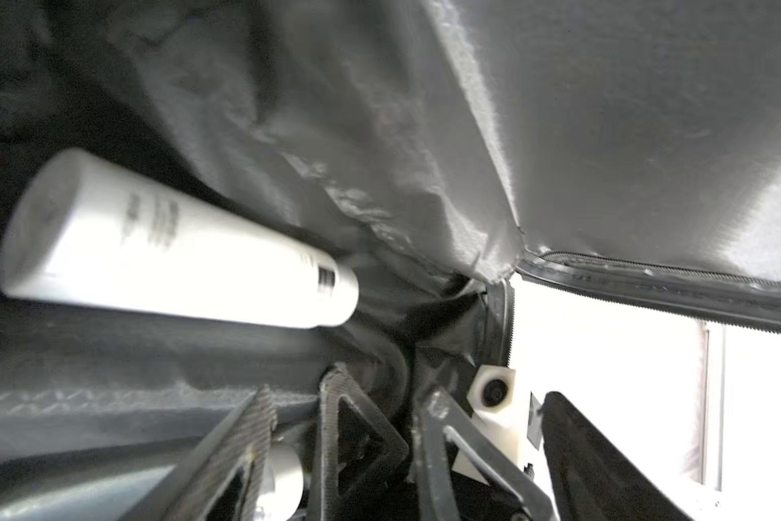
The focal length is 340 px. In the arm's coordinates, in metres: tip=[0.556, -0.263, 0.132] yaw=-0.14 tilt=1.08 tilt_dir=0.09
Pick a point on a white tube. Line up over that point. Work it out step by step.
White tube: at (171, 250)
Spot straight below the gripper: (200, 324)
Error right in the image ≈ -0.012 m
Error up in the image ≈ 0.036 m
Image right, in the arm's axes = (cos(yaw), sin(yaw)) = (cos(-0.14), sin(-0.14)) = (0.990, -0.140)
Image up, in the arm's axes = (-sin(yaw), cos(yaw)) = (0.140, 0.990)
Move = error right × image right + error up × image up = -0.012 × (0.990, -0.140) + 0.036 × (0.140, 0.990) = (-0.007, 0.037) m
Target = tip + move = (0.556, -0.263) + (-0.007, 0.037) = (0.549, -0.226) m
Length of the move = √((-0.007)² + 0.037²) = 0.038 m
Lined up before moving (within 0.02 m)? 0.038 ≥ 0.02, so no
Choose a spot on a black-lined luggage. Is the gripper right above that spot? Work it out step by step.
Black-lined luggage: at (659, 69)
Spot straight below the gripper: (200, 324)
Error right in the image ≈ 0.059 m
Error up in the image ≈ 0.086 m
Image right, in the arm's axes = (cos(yaw), sin(yaw)) = (cos(-0.14), sin(-0.14)) = (0.990, -0.140)
Image up, in the arm's axes = (-sin(yaw), cos(yaw)) = (0.140, 0.990)
Move = error right × image right + error up × image up = 0.059 × (0.990, -0.140) + 0.086 × (0.140, 0.990) = (0.070, 0.077) m
Target = tip + move = (0.556, -0.263) + (0.070, 0.077) = (0.626, -0.186) m
Length of the move = √(0.070² + 0.077²) = 0.104 m
Lined up (within 0.02 m)? 0.104 ≥ 0.02, so no
